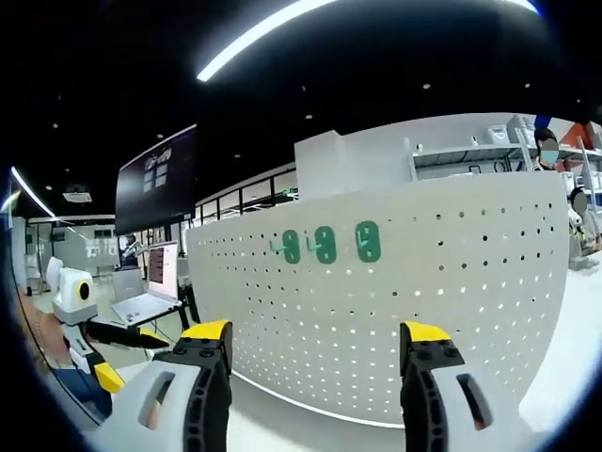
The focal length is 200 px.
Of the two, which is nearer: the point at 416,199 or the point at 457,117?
the point at 416,199

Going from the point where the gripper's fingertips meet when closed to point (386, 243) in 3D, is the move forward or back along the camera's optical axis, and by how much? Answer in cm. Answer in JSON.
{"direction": "forward", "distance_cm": 7.3}

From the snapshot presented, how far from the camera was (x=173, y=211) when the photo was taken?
1.841ft

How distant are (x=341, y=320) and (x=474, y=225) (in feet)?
0.619

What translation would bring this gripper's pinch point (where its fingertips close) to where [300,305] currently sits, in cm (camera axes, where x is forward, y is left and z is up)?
(13.3, 2.8, -4.7)

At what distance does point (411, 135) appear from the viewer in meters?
2.247

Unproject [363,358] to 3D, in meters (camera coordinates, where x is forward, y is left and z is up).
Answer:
(0.215, -0.066, -0.165)

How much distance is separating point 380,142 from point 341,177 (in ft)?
2.492

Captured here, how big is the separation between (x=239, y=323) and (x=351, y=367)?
22.5cm

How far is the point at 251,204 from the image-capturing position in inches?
172.42

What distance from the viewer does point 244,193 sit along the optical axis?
4.505 meters

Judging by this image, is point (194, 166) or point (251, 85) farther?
point (251, 85)

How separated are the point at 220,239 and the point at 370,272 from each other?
276mm

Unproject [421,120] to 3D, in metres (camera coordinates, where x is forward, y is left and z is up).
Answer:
(2.145, -1.510, 1.540)

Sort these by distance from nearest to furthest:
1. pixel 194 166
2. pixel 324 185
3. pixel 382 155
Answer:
pixel 194 166 < pixel 382 155 < pixel 324 185

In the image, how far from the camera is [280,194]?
3.961 m

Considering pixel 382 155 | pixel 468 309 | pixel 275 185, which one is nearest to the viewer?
pixel 468 309

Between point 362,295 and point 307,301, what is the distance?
0.257 feet

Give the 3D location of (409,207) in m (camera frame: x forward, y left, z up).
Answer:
(0.186, -0.099, 0.024)

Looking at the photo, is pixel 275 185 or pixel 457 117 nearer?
pixel 457 117

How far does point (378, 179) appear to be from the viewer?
99.32 inches

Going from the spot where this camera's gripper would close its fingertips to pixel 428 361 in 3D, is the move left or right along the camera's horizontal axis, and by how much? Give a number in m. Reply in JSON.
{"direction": "right", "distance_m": 0.038}

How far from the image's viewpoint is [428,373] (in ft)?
0.172

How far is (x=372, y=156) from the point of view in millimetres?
2555

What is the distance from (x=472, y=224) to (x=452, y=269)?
0.050m

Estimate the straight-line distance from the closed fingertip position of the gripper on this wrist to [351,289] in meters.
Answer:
0.101

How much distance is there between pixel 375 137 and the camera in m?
2.513
